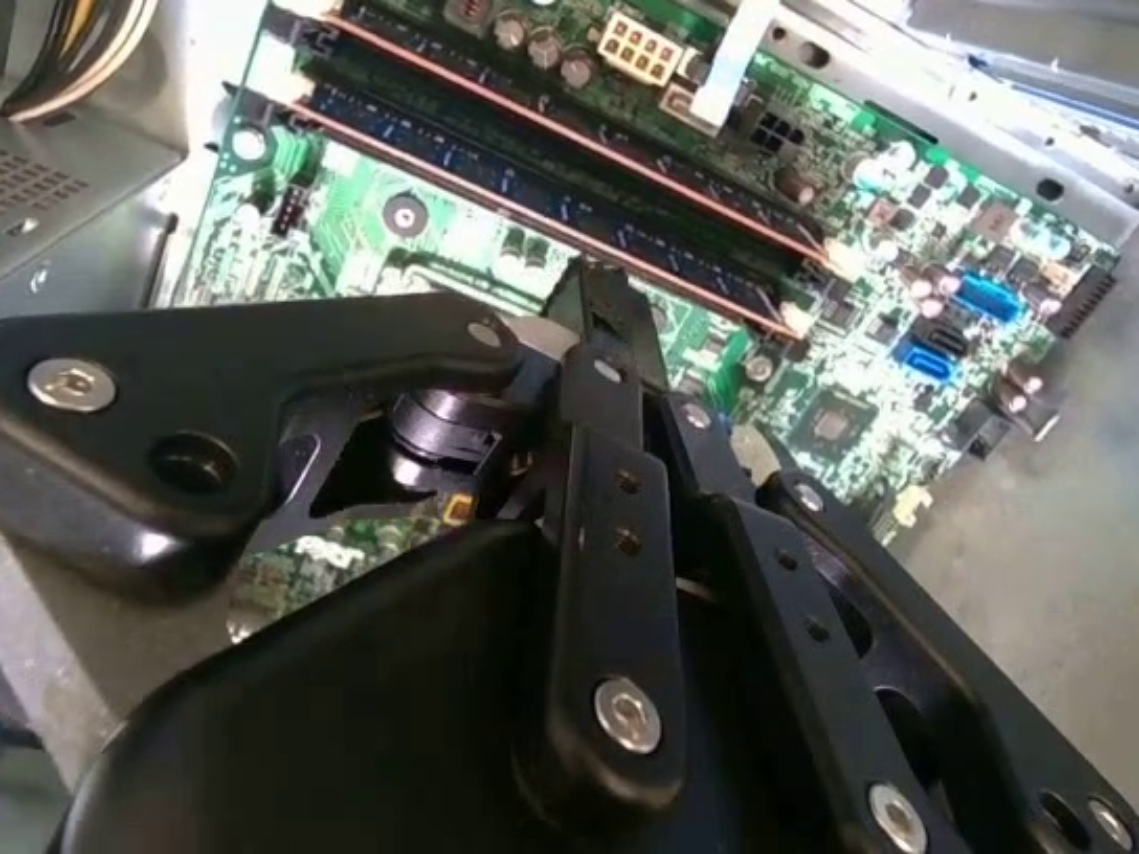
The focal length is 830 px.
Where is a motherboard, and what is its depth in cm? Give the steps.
Position in the image: (463, 120)
Edge pixels: (249, 63), (1065, 338)
Span in the image = √((1065 − 249)² + (338 − 63)²) = 861 px
True span ≈ 24.3 cm
Distance from the camera = focal length × true span ÷ span in the image = 830 × 24.3 ÷ 861 = 23.4 cm
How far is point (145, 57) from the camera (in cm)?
21.3
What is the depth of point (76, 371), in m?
0.070
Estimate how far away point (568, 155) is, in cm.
21.6
